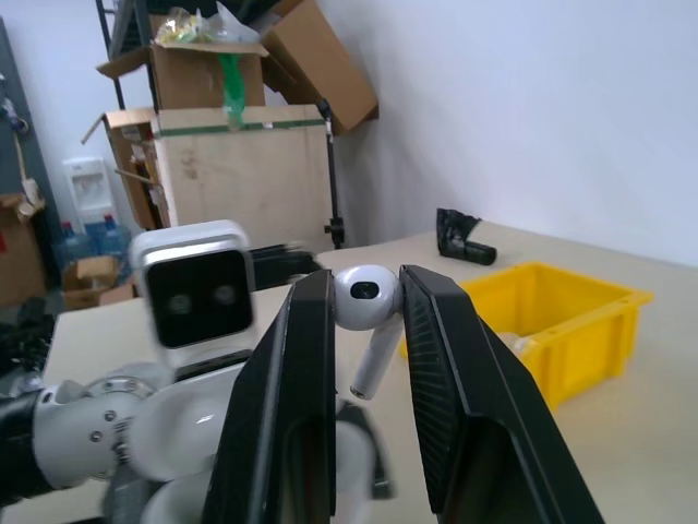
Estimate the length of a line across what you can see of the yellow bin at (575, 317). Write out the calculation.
True size ≈ 14.2 cm
Endpoints: (533, 262), (619, 374)
Size in pixels = sqrt((619 - 533)^2 + (374 - 262)^2) = 141 px
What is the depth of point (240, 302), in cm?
18.3
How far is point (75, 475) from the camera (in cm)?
22.7
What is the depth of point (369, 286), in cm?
10.2
